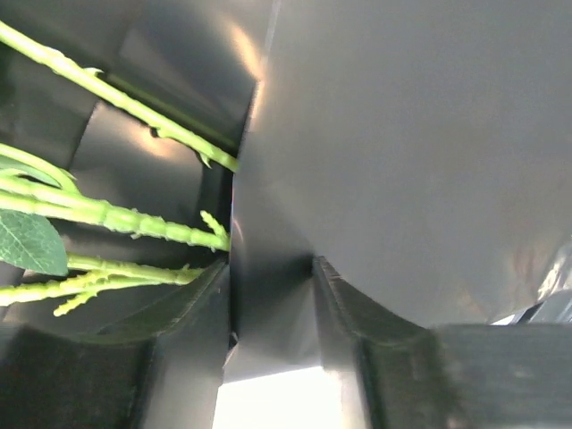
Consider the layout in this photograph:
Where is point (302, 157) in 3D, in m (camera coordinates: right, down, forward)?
(0.006, -0.024, 0.141)

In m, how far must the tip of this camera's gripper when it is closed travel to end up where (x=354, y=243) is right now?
0.04

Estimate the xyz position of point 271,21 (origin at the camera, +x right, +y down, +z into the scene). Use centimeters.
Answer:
(-0.6, -6.7, 11.8)

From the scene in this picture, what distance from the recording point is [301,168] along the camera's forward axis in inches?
5.58

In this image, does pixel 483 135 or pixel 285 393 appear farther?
pixel 285 393

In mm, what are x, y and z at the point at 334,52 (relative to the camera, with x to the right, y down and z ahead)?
(17, -62, 129)

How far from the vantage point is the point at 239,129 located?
13.2cm

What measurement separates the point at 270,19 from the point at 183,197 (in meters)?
0.07

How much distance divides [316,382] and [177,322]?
0.19 meters

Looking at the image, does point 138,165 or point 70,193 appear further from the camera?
point 138,165

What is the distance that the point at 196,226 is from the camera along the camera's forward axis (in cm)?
14.3

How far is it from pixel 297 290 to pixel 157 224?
7.1cm

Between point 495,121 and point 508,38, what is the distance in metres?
0.04

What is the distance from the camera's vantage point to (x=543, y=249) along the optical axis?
0.24 m

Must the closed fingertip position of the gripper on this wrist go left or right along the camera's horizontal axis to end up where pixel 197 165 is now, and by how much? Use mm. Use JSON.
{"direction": "left", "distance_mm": 28}

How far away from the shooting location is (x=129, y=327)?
75mm

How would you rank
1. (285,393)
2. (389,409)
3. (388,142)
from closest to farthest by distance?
(389,409) < (388,142) < (285,393)

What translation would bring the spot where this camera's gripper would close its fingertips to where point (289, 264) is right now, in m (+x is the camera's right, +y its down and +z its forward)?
(0.007, 0.001, 0.002)

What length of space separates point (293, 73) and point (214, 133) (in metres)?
0.04

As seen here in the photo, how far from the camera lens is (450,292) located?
22.3cm

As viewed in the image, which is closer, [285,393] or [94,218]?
[94,218]

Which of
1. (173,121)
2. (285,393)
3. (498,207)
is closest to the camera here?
(173,121)

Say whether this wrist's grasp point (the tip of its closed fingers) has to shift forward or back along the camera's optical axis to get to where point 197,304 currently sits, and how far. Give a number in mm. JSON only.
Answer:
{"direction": "back", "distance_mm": 57}

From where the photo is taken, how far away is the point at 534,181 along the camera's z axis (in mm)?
208

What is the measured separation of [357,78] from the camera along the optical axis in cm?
13.6

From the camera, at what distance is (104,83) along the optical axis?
0.348 feet

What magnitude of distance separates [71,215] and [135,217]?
0.056 feet
